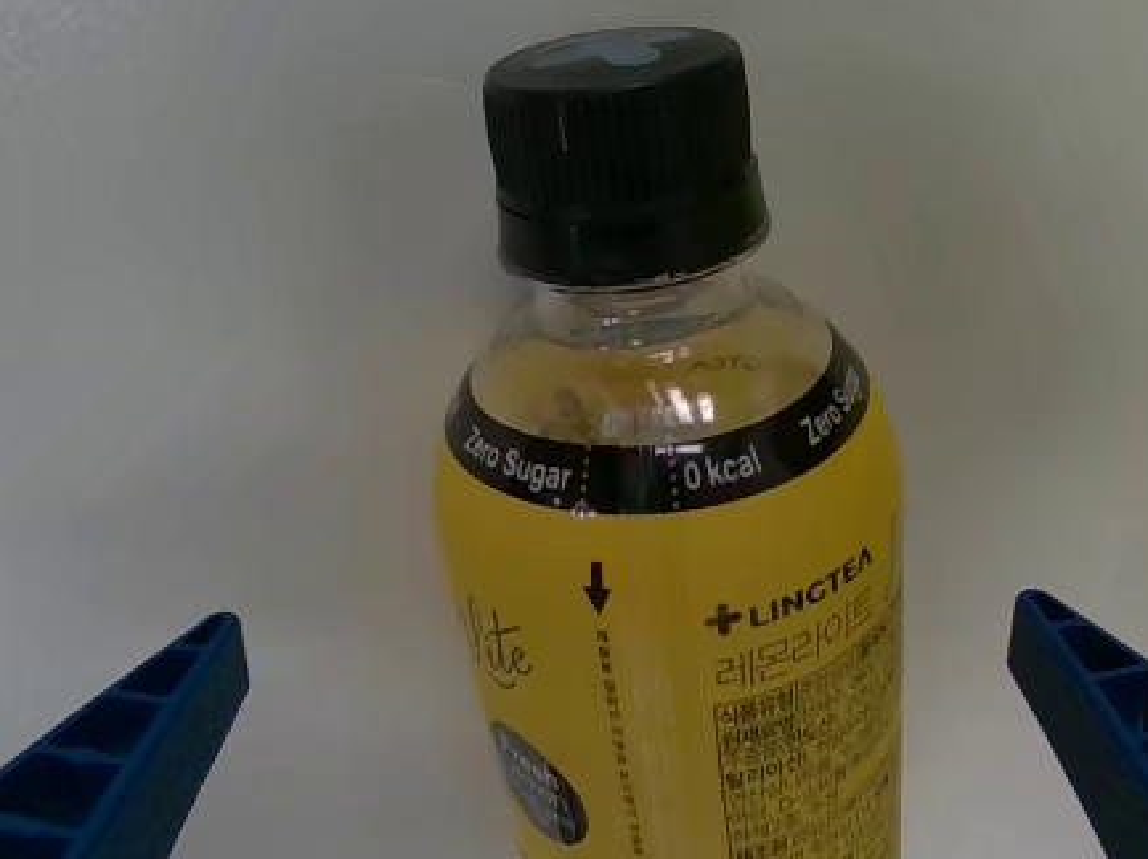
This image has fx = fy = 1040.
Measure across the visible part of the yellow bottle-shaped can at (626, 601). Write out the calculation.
Actual size ≈ 5.8 cm
Edges: (454, 601), (902, 601)
Apparent size = 902 - 454 = 448 px
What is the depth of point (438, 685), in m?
0.19
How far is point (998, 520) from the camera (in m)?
0.22
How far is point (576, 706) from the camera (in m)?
0.12
